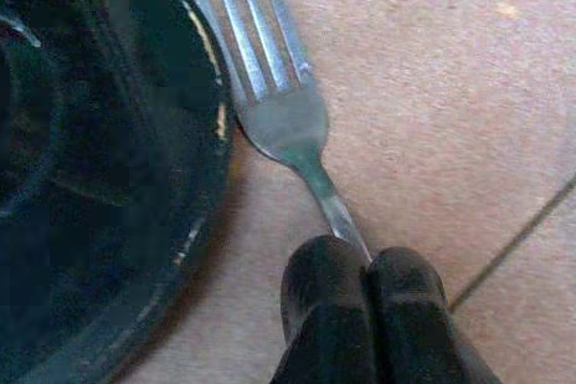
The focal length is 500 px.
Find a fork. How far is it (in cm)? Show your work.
Location: (272, 85)
Edges: (239, 117), (319, 87)
Apparent size = sqrt((319 - 239)^2 + (117 - 87)^2) = 85 px
True size ≈ 2.4 cm
Depth = focal length * true size / apparent size = 500 * 2.4 / 85 = 14.1 cm
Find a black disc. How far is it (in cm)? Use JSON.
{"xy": [42, 209], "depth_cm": 10.5}
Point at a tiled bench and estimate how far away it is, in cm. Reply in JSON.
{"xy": [526, 111], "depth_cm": 13.6}
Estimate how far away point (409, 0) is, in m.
0.151
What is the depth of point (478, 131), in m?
0.133
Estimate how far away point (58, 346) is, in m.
0.093
